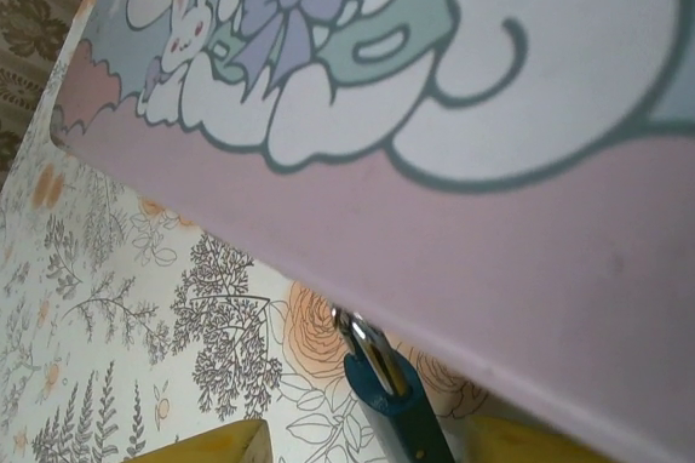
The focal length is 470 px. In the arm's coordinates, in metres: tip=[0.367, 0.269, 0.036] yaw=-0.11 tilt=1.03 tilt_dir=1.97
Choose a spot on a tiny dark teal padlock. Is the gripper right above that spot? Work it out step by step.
Tiny dark teal padlock: pixel (405, 427)
Spot straight below the gripper: (427, 441)
Gap right in the picture ≈ 0.016 m (measured parallel to the ground, though from here the point appears left of the landing spot)
Gap up in the picture ≈ 0.001 m
Picture right, in the arm's axes = (cos(yaw), sin(yaw)) = (cos(-0.11), sin(-0.11)) = (0.994, -0.110)
Picture up, in the arm's axes = (-sin(yaw), cos(yaw)) = (0.110, 0.994)
Move = gap right × picture right + gap up × picture up = 0.016 × (0.994, -0.110) + 0.001 × (0.110, 0.994) = (0.016, -0.001) m
Target = tip + move = (0.367, 0.269) + (0.016, -0.001) = (0.383, 0.268) m
Distance to move = √(0.016² + (-0.001)²) = 0.016 m
Lined up (within 0.02 m)? 0.016 < 0.02, so yes
